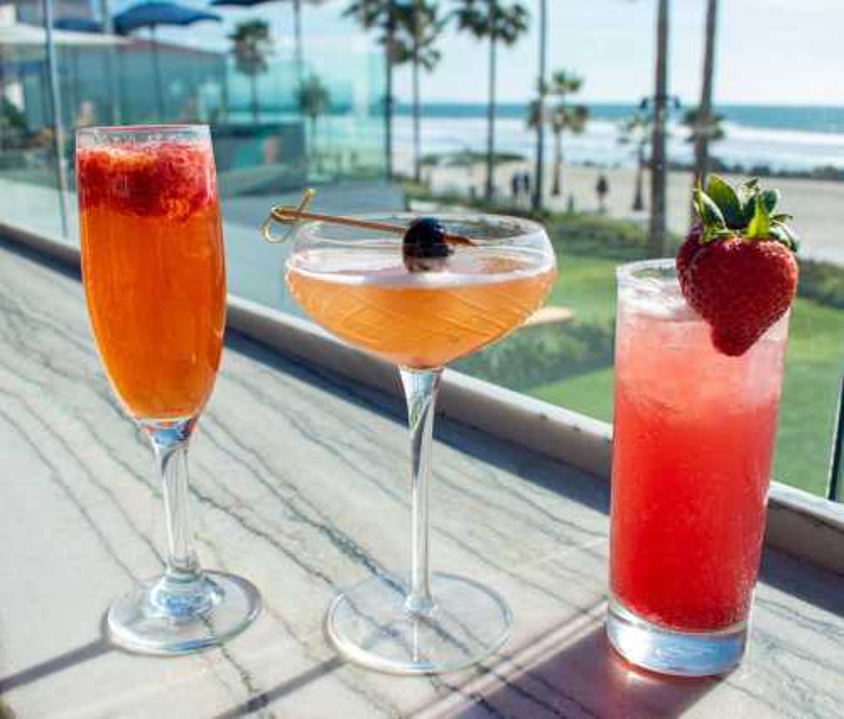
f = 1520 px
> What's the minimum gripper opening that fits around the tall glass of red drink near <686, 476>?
roughly 56 millimetres
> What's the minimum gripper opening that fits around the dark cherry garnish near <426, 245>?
roughly 19 millimetres
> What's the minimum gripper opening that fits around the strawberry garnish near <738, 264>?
roughly 41 millimetres
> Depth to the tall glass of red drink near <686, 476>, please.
roughly 561 millimetres
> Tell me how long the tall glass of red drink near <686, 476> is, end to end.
roughly 153 millimetres
